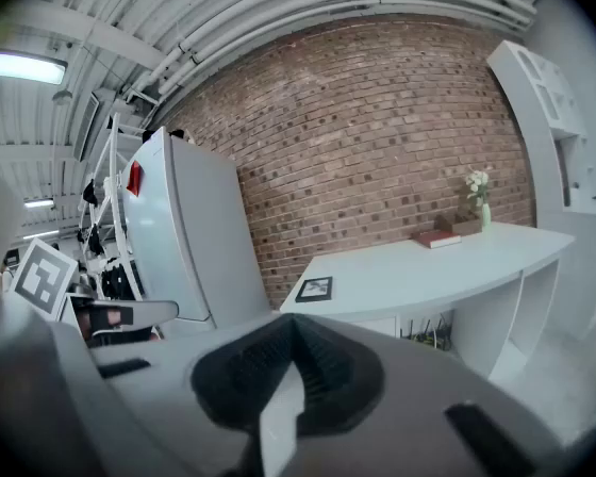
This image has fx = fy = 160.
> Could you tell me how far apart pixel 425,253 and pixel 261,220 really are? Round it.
37 in
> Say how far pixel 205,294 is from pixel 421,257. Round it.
36 in
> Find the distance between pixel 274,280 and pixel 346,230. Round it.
24 in
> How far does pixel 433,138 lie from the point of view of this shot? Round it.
27 in
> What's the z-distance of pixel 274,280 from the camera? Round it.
44 in
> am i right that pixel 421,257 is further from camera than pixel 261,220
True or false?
false
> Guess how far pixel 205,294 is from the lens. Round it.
24 in
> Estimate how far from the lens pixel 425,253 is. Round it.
22 in
